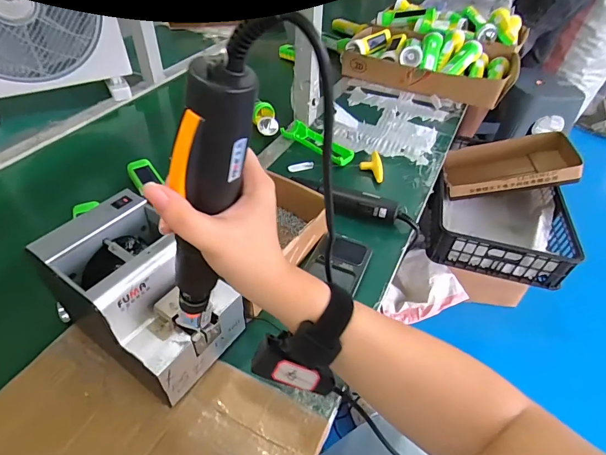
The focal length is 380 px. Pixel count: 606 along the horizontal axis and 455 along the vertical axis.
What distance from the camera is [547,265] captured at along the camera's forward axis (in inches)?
41.86

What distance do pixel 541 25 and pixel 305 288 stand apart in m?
1.70

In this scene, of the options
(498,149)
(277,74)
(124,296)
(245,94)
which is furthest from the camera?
(498,149)

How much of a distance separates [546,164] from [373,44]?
729 millimetres

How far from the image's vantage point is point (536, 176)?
121.8 centimetres

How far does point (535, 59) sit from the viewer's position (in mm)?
1746

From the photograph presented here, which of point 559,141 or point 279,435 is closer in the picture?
point 279,435

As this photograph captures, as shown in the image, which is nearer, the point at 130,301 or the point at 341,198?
the point at 130,301

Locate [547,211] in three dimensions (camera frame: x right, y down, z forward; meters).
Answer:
(0.782, -0.052, 1.226)

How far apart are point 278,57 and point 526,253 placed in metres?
0.91

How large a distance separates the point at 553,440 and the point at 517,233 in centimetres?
112.1

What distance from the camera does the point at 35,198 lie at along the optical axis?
0.95 metres

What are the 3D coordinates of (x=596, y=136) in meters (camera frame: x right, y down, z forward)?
(1.647, -0.506, 2.156)

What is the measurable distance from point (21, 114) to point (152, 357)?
2.621 ft

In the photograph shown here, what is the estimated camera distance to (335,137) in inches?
32.23

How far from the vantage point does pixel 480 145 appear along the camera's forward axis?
1432 millimetres

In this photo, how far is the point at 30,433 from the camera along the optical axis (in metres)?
0.39

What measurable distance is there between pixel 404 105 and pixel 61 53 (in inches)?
31.08

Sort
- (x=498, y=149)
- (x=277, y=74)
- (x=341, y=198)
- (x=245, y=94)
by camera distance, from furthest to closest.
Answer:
(x=498, y=149) > (x=277, y=74) > (x=341, y=198) > (x=245, y=94)

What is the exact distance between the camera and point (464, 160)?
151.4 cm

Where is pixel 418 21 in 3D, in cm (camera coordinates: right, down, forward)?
(32.9, -58.7, 110.1)

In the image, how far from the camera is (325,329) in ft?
0.93

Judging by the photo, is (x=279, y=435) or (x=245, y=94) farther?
(x=279, y=435)
